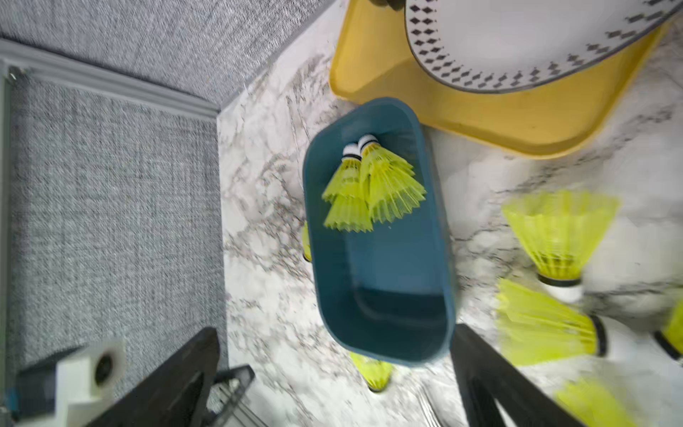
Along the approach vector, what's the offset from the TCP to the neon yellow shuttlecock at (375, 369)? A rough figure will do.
11 centimetres.

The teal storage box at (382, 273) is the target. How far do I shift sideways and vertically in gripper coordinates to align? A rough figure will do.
Right by 6 centimetres, down by 12 centimetres.

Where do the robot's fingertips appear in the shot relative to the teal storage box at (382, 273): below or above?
Below.

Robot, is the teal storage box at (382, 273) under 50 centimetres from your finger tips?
Yes.

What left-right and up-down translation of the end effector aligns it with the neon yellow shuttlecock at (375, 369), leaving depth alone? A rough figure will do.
Right by 5 centimetres, down by 20 centimetres.

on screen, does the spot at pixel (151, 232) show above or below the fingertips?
Above.

